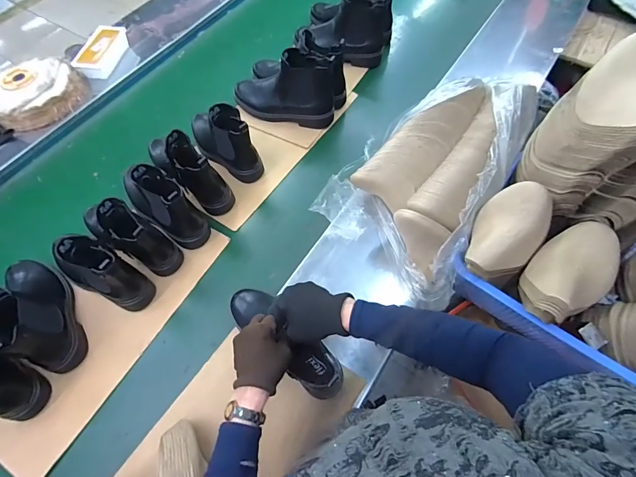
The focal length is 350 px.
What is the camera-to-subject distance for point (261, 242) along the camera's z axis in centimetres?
77.1

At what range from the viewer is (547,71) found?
95.6 centimetres

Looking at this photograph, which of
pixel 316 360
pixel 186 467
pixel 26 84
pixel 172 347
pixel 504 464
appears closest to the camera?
pixel 504 464

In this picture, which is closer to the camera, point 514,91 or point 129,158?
point 514,91

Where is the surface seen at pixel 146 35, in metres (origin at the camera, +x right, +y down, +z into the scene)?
(-0.534, -0.630, 1.093)

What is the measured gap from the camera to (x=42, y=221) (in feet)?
2.59

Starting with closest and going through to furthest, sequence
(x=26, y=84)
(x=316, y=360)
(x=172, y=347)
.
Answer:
(x=316, y=360), (x=172, y=347), (x=26, y=84)

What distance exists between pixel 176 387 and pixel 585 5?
1571mm

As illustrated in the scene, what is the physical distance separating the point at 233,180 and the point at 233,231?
13.6 cm

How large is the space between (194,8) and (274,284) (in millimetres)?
1027

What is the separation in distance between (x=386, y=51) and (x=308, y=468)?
3.620 feet

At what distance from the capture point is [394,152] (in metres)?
0.69

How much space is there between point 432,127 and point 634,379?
53.6 centimetres

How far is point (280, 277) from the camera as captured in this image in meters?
0.72

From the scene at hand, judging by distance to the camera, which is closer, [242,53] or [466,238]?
[466,238]

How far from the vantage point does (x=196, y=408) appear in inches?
22.64

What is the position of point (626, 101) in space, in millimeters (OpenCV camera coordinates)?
(381, -169, 434)

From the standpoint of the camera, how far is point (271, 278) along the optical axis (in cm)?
72.6

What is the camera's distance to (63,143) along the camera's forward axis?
89.1 cm

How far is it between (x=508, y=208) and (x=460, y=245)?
96 mm

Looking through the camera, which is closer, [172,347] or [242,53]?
[172,347]

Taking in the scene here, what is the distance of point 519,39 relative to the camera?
135.6 centimetres

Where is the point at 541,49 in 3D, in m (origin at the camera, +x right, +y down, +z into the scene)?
(0.642, -0.544, 1.012)
